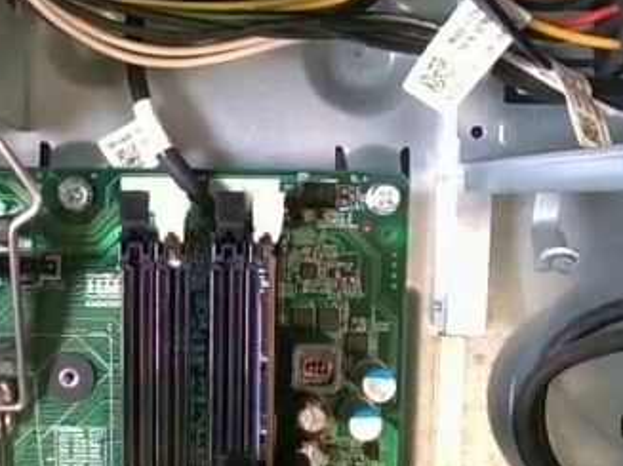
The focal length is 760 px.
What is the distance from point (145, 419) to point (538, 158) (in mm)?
99

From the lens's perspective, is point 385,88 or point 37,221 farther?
point 385,88

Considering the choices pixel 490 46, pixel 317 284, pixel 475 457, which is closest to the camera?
pixel 490 46

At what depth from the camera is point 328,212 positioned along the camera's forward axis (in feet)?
0.590

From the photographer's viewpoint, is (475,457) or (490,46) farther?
(475,457)

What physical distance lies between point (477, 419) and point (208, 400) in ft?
0.254

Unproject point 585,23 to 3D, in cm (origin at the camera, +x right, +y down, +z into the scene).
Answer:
(5.5, -4.2, 16.3)

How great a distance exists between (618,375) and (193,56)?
138mm

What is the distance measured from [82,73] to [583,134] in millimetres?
111

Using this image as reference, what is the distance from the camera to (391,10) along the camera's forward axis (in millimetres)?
182

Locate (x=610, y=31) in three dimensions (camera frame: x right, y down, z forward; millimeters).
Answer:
(61, -41, 165)

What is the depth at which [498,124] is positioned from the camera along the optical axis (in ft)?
0.624

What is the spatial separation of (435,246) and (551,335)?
0.136 ft

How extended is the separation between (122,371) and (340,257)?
5.7 centimetres

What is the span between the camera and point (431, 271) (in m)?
0.193

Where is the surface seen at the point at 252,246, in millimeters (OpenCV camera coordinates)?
(-13, 3, 162)

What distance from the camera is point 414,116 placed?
0.192 metres

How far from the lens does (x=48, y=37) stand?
17.7cm

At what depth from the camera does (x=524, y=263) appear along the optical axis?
0.665 ft

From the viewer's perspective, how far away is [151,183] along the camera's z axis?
0.170 meters

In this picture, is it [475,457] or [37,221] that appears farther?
[475,457]

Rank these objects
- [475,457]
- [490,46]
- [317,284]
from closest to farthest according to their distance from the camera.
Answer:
1. [490,46]
2. [317,284]
3. [475,457]

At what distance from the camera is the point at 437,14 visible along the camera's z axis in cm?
18.5
